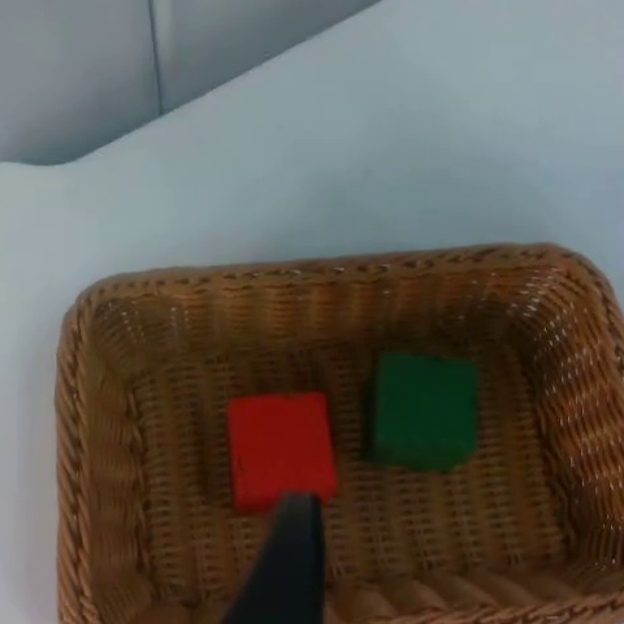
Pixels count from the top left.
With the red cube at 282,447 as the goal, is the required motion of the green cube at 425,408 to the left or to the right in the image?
left
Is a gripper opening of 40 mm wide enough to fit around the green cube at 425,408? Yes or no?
no
